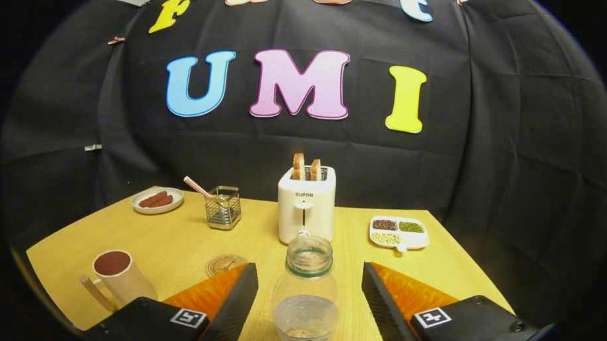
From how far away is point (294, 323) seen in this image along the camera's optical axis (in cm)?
12.5

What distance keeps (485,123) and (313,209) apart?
0.838m

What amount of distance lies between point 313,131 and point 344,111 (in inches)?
5.48

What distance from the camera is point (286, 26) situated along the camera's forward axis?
2.230 feet

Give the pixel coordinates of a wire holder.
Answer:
(223, 207)

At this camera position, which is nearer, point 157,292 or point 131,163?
point 157,292

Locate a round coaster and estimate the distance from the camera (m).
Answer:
(223, 264), 0.344 m

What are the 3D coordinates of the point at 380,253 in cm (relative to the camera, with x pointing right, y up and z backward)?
(16.5, -20.5, -41.3)

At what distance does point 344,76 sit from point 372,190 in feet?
1.627

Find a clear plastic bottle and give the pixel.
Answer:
(305, 299)

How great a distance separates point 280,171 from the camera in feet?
2.558

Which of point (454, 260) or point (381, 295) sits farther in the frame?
point (454, 260)

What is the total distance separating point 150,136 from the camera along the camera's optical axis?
80.2 centimetres

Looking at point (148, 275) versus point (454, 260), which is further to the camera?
point (454, 260)

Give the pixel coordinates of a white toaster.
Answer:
(306, 204)

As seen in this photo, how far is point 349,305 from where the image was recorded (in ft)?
0.839

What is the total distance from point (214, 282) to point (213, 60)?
2.966ft

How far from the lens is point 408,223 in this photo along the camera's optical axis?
1.736 ft

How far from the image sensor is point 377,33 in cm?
66.9

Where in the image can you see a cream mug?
(120, 276)

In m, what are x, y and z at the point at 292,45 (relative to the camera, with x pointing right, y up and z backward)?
(-0.047, 0.548, -0.694)

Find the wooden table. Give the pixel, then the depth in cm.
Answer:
(169, 243), 40.1 cm

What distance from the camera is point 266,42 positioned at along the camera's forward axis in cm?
69.6
